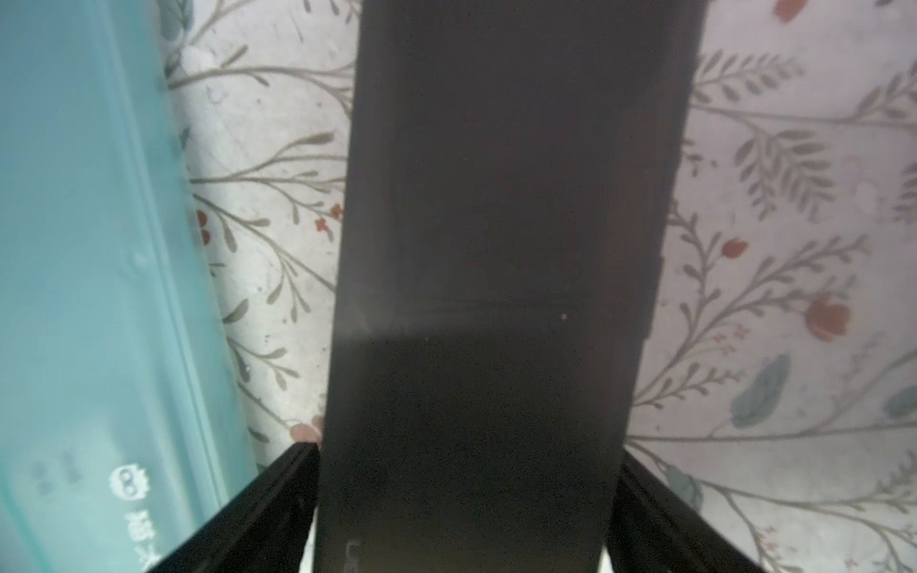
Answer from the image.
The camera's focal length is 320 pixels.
Operator: In the gripper's frame of reference, is the blue case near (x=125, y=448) up or down from the jaws' axis, and how much (centimetres)? No need to be exact. Digits only. Count down as positive.
Robot: -1
Operator: The gripper must shift which way to line up with the blue case, left or right?
Robot: left
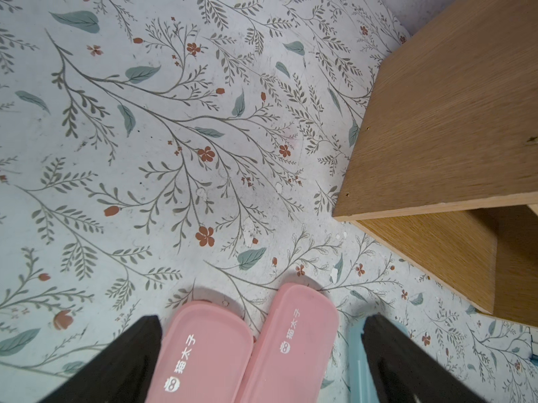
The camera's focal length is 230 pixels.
Operator: In the gripper's frame of reference, is the pink case near (x=291, y=354) up or down from the jaws' axis, and how much (centimetres)? No need to be exact. Digits only. Positive means down.
Robot: 13
Operator: The gripper must shift which way to line up with the pink case near (x=291, y=354), left or right?
Robot: right
